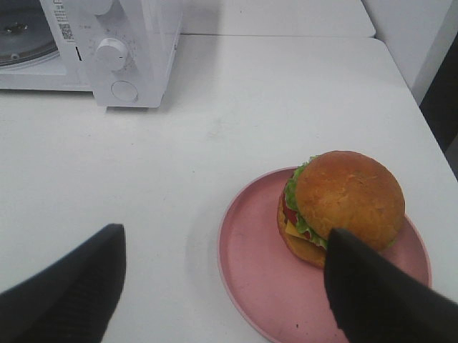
> Along the gripper's pointing direction, how far is the fingertip plane from the round pink plate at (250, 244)? [mm]
about 225 millimetres
> From the tips of the fingers, how far is it to the burger? [mm]
about 216 millimetres
> Work out how far left or right the round pink plate is from the claw. [mm]
28 millimetres right
